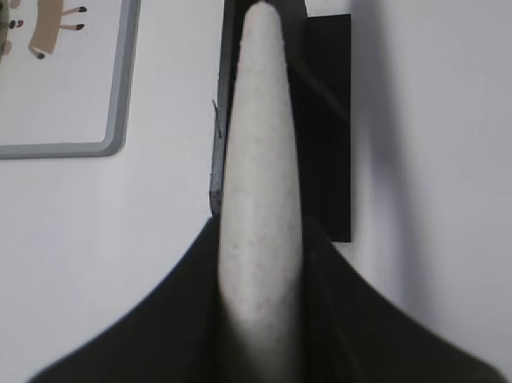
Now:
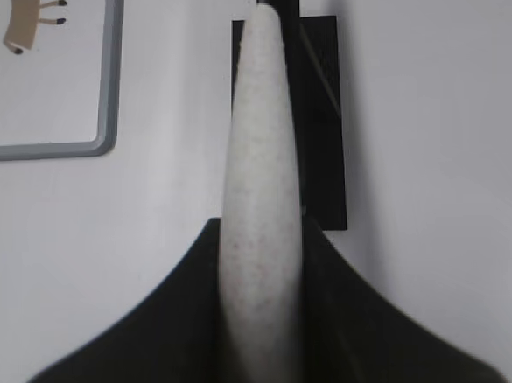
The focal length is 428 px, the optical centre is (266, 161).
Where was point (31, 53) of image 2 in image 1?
[52, 58]
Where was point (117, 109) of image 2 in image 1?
[127, 112]
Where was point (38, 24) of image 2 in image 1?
[60, 30]
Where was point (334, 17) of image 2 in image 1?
[349, 15]
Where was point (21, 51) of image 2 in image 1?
[43, 55]
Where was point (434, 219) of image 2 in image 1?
[448, 234]
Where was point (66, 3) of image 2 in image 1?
[85, 10]
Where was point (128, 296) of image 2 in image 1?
[126, 298]
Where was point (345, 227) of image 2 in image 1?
[349, 238]
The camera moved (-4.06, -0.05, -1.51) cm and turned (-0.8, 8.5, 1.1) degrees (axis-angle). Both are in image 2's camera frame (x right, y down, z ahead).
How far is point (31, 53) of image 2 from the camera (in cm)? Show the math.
In image 1: (52, 58)
Lens distortion: small
With the camera's turn undone = (52, 58) rotated by (0.8, -8.5, -1.1) degrees = (-38, 47)
Parallax in x = -38 − 31 = -69 px
Pixels from centre = -38 − 266 = -304 px
Depth = (focal length × move right − pixels from centre × move ahead) / parallax = (428 × (-4.06) − (-304) × (-1.51)) / (-69) = (-1737.68 − 459.04) / (-69) = -2196.72 / (-69) = 31.8 cm
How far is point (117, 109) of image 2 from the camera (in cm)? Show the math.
In image 1: (127, 112)
Lens distortion: small
With the camera's turn undone = (127, 112) rotated by (0.8, -8.5, -1.1) degrees = (51, 106)
Parallax in x = 51 − 117 = -66 px
Pixels from centre = 51 − 266 = -215 px
Depth = (focal length × move right − pixels from centre × move ahead) / parallax = (428 × (-4.06) − (-215) × (-1.51)) / (-66) = (-1737.68 − 324.65) / (-66) = -2062.33 / (-66) = 31.2 cm
